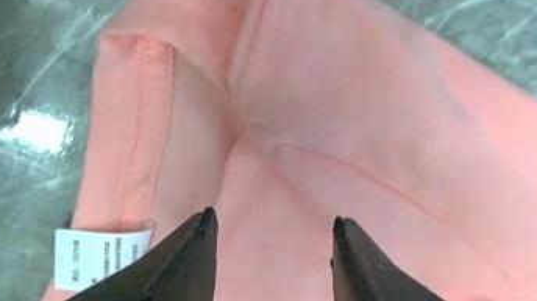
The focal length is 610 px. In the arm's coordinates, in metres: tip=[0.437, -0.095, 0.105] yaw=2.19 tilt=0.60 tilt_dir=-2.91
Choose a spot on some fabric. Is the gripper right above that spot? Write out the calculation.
Fabric: at (263, 94)
Spot straight below the gripper: (226, 133)
Gap right in the picture ≈ 0.012 m
Gap up in the picture ≈ 0.017 m
Picture right, in the arm's axes = (cos(yaw), sin(yaw)) = (cos(2.19), sin(2.19)) = (-0.580, 0.814)
Picture up, in the arm's axes = (-sin(yaw), cos(yaw)) = (-0.814, -0.580)
Move = gap right × picture right + gap up × picture up = 0.012 × (-0.580, 0.814) + 0.017 × (-0.814, -0.580) = (-0.021, 0.000) m
Goal = tip + move = (0.437, -0.095) + (-0.021, 0.000) = (0.416, -0.095) m
Length of the move = √((-0.021)² + 0.000²) = 0.021 m
Lined up (within 0.02 m)? 0.021 ≥ 0.02, so no
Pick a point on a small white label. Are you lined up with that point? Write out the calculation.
Small white label: at (86, 254)
Spot straight below the gripper: (226, 133)
Gap right in the picture ≈ -0.054 m
Gap up in the picture ≈ -0.045 m
Picture right, in the arm's axes = (cos(yaw), sin(yaw)) = (cos(2.19), sin(2.19)) = (-0.580, 0.814)
Picture up, in the arm's axes = (-sin(yaw), cos(yaw)) = (-0.814, -0.580)
Move = gap right × picture right + gap up × picture up = -0.054 × (-0.580, 0.814) + (-0.045) × (-0.814, -0.580) = (0.068, -0.018) m
Goal = tip + move = (0.437, -0.095) + (0.068, -0.018) = (0.505, -0.113) m
Length of the move = √(0.068² + (-0.018)²) = 0.070 m
Lined up (within 0.02 m)? 0.070 ≥ 0.02, so no
